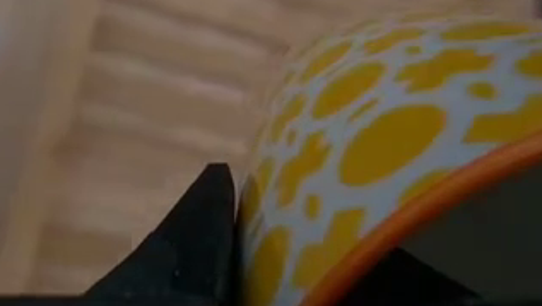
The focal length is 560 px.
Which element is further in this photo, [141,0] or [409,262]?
[141,0]

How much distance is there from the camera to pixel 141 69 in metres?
0.28

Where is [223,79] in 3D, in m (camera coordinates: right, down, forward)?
(-0.026, -0.040, 0.297)

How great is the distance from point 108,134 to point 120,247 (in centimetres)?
5.7

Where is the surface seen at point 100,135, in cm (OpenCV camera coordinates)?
(-8.6, -0.8, 27.2)

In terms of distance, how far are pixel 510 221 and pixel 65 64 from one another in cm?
20.9

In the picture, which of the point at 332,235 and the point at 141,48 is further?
the point at 141,48

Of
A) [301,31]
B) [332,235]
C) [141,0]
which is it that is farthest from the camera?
[301,31]

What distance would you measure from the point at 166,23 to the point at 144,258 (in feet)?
0.77

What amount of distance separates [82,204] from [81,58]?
0.237 feet

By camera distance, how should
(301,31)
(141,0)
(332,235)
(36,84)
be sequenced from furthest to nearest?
(301,31), (141,0), (36,84), (332,235)

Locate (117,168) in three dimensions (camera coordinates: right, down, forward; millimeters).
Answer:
(-78, 8, 276)

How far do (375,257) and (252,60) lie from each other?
0.25m

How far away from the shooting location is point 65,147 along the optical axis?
26.5 cm

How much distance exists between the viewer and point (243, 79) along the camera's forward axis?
0.30 m

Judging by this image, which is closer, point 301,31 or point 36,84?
point 36,84

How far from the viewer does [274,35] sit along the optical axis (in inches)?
12.17

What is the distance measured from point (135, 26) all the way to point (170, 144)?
64mm

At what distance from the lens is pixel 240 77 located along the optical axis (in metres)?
0.30

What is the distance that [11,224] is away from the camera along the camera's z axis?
0.811 feet

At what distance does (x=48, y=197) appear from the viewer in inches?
10.34

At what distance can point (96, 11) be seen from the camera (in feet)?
0.88

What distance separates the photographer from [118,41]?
0.901 feet
